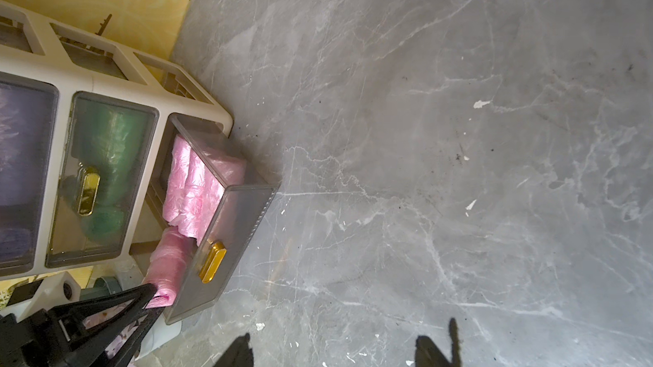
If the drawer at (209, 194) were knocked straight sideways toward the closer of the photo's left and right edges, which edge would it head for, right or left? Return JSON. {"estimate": "left"}
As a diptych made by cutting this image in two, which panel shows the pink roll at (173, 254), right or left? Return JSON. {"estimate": "left"}
